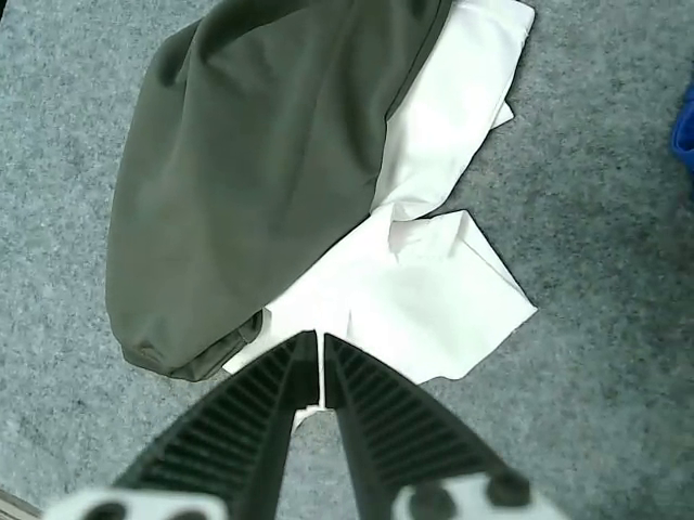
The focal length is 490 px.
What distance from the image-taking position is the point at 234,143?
0.259 metres

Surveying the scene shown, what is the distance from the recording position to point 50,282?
33.8 cm

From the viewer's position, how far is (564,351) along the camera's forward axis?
27.0 centimetres

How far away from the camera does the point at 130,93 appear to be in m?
0.334

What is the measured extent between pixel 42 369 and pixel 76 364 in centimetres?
2.6

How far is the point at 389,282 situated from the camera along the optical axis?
0.262m

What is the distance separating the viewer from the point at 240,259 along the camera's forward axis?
0.259m

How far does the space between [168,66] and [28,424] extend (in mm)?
256

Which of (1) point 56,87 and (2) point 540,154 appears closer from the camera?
(2) point 540,154

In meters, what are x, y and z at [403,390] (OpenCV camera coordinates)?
(0.013, 0.028, 0.106)

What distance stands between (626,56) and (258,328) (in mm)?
256

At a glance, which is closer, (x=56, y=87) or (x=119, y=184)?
(x=119, y=184)

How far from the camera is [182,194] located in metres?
0.265

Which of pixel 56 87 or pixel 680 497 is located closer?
pixel 680 497

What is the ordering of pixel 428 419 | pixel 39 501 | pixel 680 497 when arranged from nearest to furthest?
pixel 428 419, pixel 680 497, pixel 39 501

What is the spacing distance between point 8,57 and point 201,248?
0.241m

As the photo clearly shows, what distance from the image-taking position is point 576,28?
0.277 meters

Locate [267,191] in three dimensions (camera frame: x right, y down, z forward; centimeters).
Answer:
(-4.1, -3.7, 25.8)

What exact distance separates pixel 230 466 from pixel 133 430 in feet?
0.893

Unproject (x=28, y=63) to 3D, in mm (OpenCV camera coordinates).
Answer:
(-228, -143, 352)

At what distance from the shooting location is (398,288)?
0.867 ft

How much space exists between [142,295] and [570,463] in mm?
257

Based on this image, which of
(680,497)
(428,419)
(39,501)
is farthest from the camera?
(39,501)
